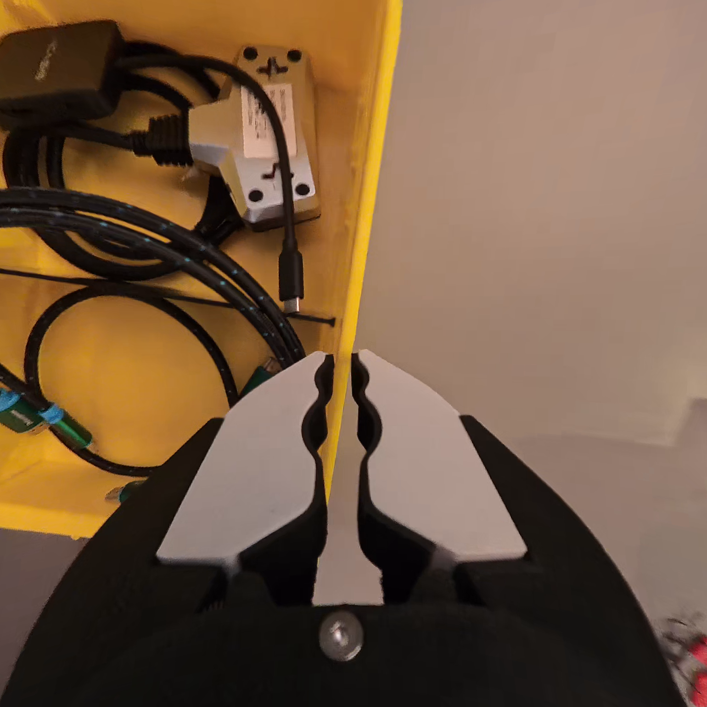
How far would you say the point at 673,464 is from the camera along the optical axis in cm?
29.6

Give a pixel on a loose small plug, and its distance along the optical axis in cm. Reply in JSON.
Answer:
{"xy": [291, 271], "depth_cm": 16.8}

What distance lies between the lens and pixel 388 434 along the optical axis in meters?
0.089

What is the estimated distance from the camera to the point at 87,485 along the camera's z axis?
232mm

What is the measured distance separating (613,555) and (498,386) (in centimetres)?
17.9

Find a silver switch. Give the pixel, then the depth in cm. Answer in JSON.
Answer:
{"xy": [301, 143], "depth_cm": 19.1}

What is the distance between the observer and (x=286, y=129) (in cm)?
19.1

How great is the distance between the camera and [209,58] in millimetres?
191

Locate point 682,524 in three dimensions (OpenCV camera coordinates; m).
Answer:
(0.277, 0.146, 0.307)

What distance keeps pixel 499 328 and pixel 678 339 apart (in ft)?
0.403

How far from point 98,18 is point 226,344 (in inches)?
6.89

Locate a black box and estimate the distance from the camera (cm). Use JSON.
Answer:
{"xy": [49, 71], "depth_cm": 18.2}

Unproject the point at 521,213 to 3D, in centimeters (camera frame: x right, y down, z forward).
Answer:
(10.5, -8.6, 24.1)

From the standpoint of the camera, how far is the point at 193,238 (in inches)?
5.68

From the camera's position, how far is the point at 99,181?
8.95 inches

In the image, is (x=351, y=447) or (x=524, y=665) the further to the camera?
(x=351, y=447)

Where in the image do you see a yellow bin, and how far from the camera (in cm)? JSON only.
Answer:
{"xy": [378, 128], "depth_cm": 13.3}

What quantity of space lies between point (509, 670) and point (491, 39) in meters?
0.291

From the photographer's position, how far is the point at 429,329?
0.250 m

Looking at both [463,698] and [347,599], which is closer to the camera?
[463,698]

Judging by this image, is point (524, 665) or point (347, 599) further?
point (347, 599)
